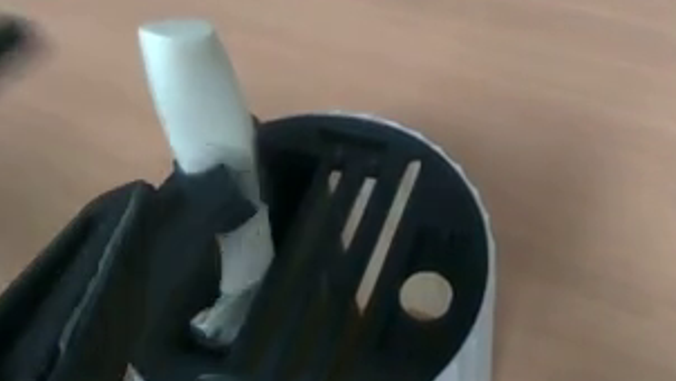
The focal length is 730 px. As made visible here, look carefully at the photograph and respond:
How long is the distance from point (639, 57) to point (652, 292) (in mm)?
216

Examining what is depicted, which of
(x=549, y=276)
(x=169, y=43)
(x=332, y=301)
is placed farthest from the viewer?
(x=549, y=276)

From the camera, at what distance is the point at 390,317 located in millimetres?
260

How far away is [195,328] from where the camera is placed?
265 mm

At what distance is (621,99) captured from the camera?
0.551 m

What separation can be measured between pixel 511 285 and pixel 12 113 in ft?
1.501

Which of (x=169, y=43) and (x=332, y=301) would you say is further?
(x=332, y=301)

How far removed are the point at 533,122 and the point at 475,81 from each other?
6.4 centimetres

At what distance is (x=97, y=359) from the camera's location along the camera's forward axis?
0.095m

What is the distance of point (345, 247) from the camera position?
0.280 m

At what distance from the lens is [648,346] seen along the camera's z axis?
431 millimetres

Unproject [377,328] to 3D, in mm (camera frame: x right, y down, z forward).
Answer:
(14, 49, 258)

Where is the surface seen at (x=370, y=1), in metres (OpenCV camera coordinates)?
(0.030, -0.173, 0.672)

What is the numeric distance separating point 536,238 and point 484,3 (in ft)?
0.828

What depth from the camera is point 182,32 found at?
20.2 centimetres

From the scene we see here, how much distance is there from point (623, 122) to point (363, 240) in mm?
336

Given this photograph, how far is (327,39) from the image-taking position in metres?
0.648

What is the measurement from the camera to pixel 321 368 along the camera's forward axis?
24.9 centimetres

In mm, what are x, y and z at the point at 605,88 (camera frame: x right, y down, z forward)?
(209, -80, 560)

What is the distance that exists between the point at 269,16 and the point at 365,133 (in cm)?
40.6

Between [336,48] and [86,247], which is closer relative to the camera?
[86,247]

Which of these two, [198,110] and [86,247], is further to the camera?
[198,110]

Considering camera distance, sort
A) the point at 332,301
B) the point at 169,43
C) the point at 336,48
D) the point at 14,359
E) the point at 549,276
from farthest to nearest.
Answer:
1. the point at 336,48
2. the point at 549,276
3. the point at 332,301
4. the point at 169,43
5. the point at 14,359
